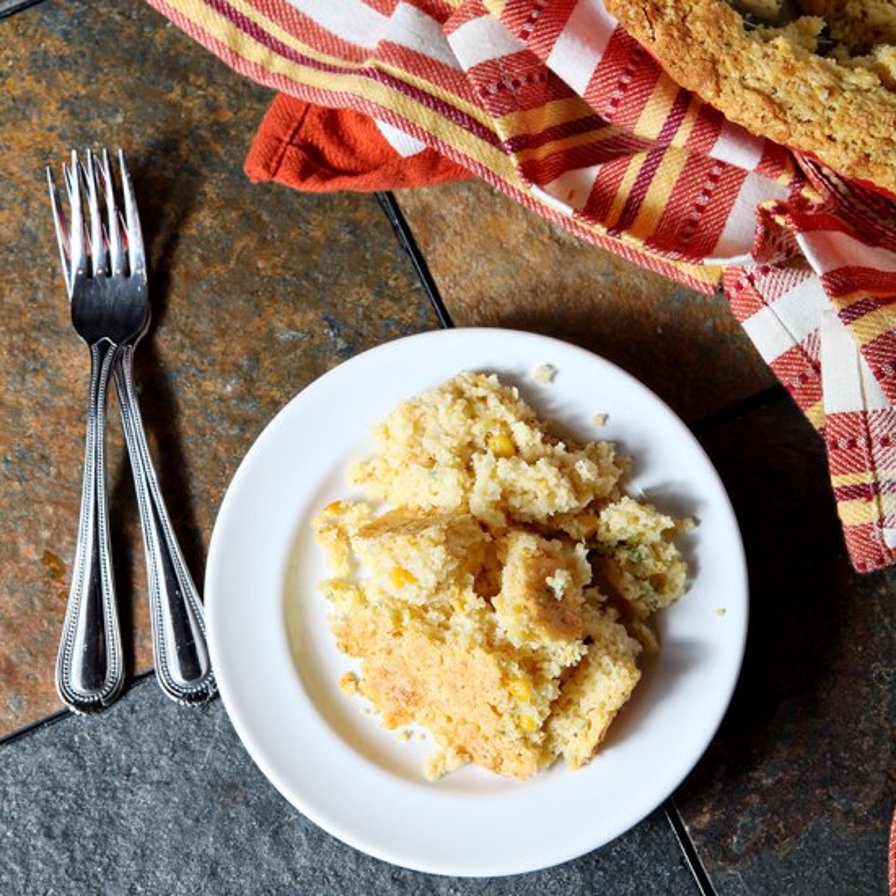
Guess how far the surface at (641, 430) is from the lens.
52.7 centimeters
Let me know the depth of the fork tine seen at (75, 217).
55.4 centimeters
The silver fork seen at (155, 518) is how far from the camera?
55.1 centimeters
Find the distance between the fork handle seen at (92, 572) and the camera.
55.0 centimeters
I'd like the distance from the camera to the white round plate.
53.7 centimeters
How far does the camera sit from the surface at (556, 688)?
50.8 centimeters
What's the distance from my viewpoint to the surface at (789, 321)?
52.2 centimeters
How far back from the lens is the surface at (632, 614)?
52.7 centimeters
